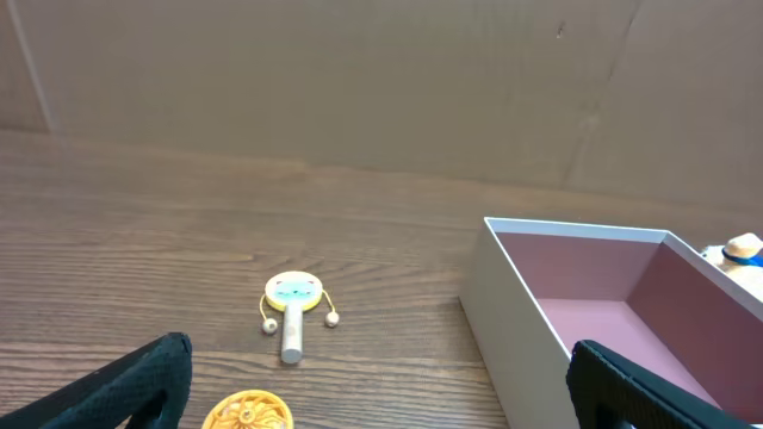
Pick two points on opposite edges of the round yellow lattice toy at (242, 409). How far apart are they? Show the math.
Actual size: about 4.4 cm
Opposite edges: (212, 409), (289, 409)
Apparent size = 289 - 212 = 77 px
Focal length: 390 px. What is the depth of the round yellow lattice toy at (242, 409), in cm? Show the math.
Distance = focal length * actual size / apparent size = 390 * 4.4 / 77 = 22.3 cm
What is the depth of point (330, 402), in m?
0.266
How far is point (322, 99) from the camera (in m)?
0.564
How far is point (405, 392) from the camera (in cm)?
28.1
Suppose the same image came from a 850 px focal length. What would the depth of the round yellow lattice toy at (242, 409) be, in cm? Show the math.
Distance = focal length * actual size / apparent size = 850 * 4.4 / 77 = 48.6 cm
